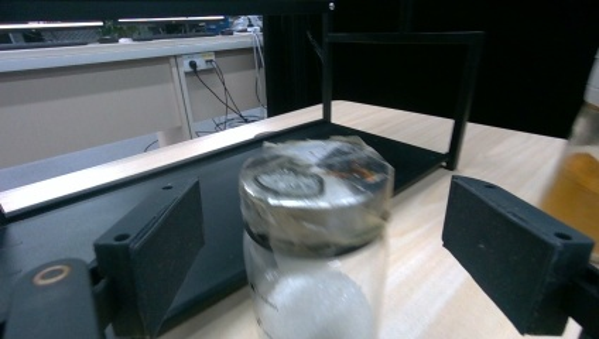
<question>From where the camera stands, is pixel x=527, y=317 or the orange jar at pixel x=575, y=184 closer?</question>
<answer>Pixel x=527, y=317 is in front.</answer>
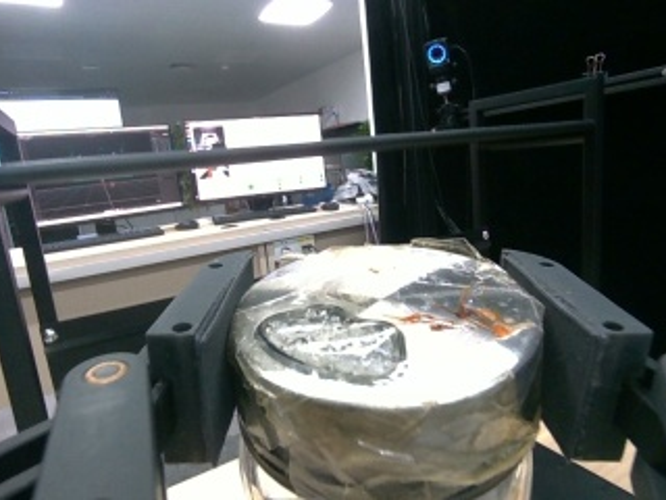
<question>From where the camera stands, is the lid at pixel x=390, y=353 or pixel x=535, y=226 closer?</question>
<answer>The lid at pixel x=390, y=353 is in front.</answer>
